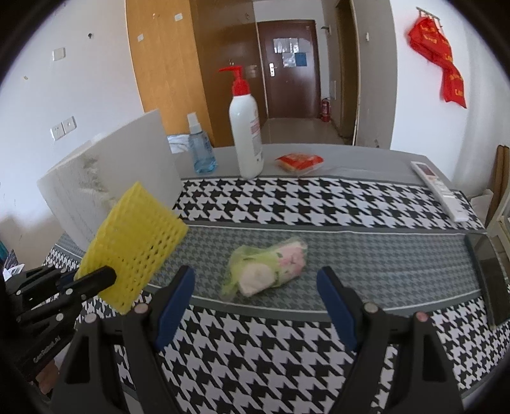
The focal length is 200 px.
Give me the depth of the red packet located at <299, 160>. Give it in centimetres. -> 33.3 centimetres.
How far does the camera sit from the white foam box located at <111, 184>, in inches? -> 6.7 inches.
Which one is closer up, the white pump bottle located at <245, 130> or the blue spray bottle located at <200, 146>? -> The white pump bottle.
